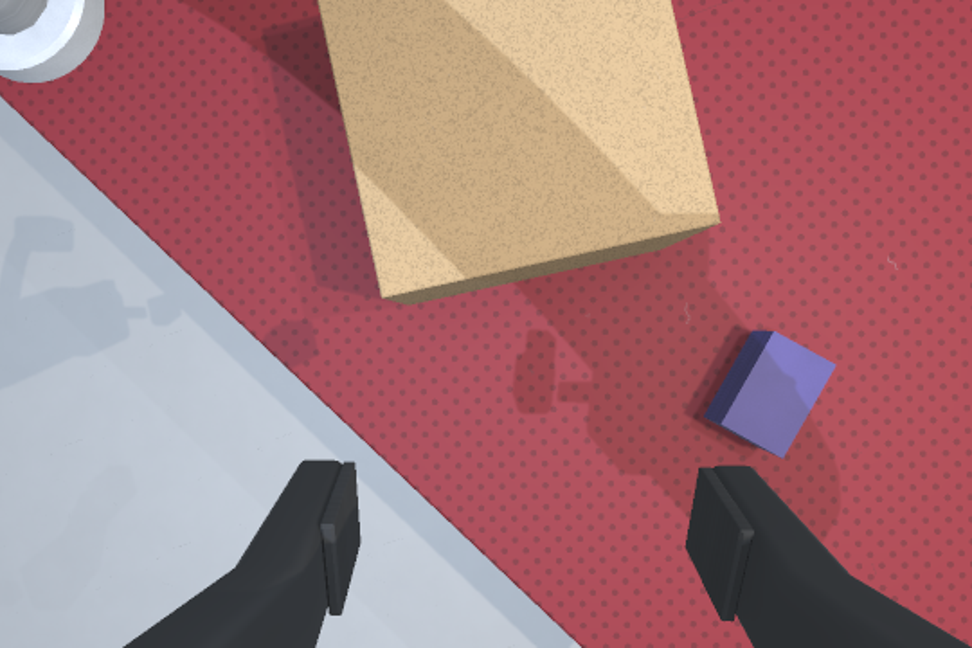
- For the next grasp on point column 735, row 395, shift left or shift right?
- Right.
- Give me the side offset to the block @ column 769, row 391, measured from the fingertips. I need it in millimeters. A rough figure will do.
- Right: 150 mm.
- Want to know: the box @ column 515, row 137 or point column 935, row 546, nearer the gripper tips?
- The box @ column 515, row 137.
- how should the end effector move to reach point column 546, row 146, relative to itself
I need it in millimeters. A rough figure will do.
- Right: 23 mm, up: 53 mm and forward: 176 mm.
